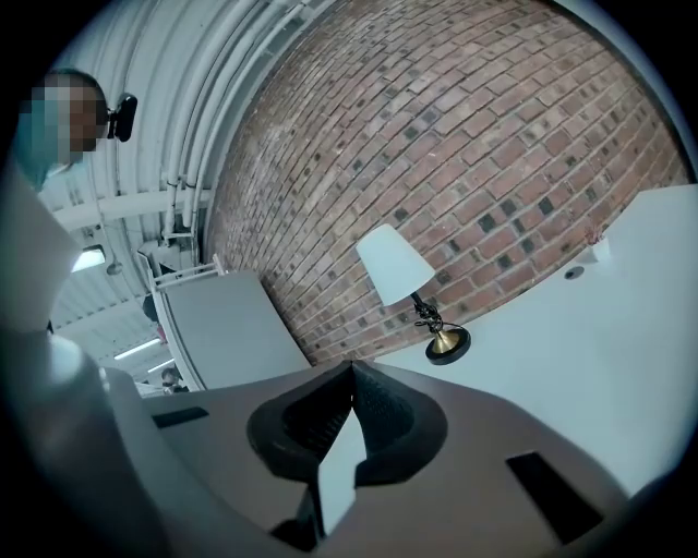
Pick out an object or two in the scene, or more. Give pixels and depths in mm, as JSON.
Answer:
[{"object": "lamp", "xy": [406, 277], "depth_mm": 363}]

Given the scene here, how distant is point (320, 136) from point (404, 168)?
38.8 centimetres

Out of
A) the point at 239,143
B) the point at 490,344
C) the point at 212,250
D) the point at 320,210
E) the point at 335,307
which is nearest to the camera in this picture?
the point at 490,344

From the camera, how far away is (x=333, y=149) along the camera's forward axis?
538 millimetres

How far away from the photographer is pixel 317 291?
754 mm

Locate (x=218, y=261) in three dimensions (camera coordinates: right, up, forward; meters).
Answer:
(-1.129, 0.151, 1.183)

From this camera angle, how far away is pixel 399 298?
375 mm

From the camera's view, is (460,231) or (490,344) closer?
(490,344)

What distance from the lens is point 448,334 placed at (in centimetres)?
40.1

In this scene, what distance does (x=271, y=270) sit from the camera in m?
0.908

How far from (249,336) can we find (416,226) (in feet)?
2.813

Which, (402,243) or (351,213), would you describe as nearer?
(402,243)

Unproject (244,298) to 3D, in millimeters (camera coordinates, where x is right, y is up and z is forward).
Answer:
(-563, -102, 782)

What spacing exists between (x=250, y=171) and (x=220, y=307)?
812mm

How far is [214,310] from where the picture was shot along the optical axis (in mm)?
658

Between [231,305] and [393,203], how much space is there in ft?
2.804

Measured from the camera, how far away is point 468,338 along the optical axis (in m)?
0.359

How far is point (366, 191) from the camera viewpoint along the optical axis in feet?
1.710
